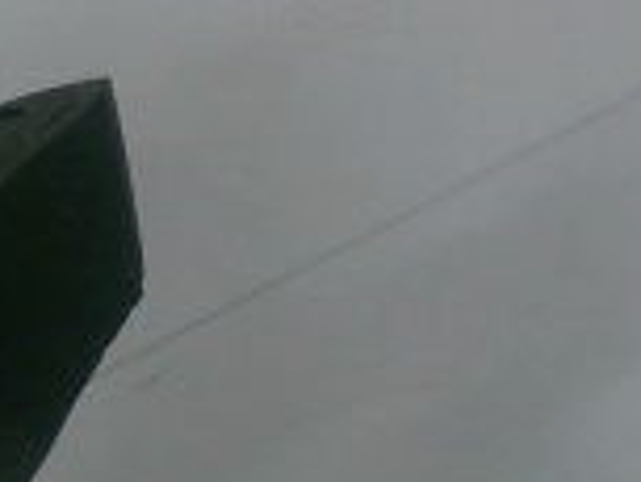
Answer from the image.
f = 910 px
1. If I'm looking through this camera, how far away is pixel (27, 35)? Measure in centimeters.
21.3cm
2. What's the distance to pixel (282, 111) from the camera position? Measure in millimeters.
204mm
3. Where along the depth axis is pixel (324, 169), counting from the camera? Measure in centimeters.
19.8cm
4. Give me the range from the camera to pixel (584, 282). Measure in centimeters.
18.5cm
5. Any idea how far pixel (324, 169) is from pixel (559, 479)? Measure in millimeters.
80mm
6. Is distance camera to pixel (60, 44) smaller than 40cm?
yep
